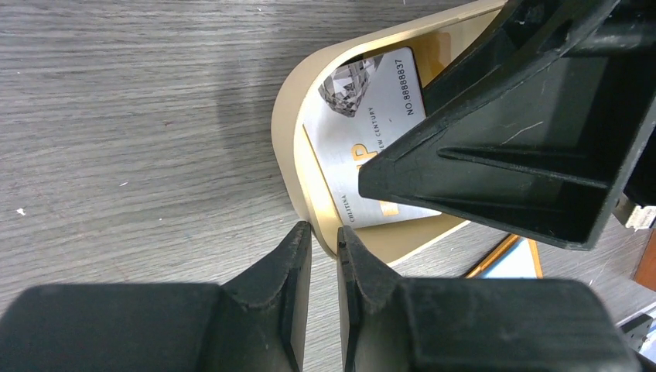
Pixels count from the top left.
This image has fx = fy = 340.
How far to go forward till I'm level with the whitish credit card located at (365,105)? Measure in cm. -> 3.5 centimetres
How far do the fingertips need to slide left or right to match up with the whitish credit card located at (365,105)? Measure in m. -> 0.018 metres right
